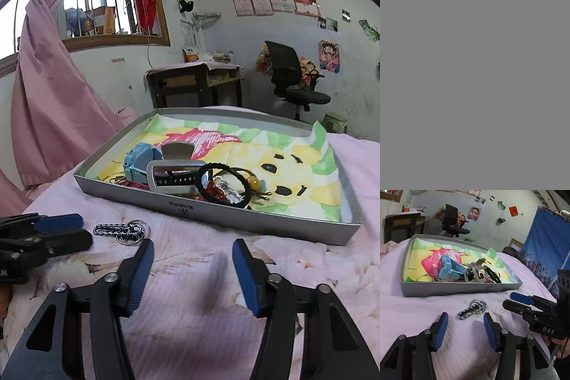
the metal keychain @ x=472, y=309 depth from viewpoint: 0.139 metres
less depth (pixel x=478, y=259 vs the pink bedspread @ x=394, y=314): the pink bedspread @ x=394, y=314
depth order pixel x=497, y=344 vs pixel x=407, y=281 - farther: pixel x=407, y=281
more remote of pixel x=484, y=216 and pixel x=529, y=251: pixel x=484, y=216
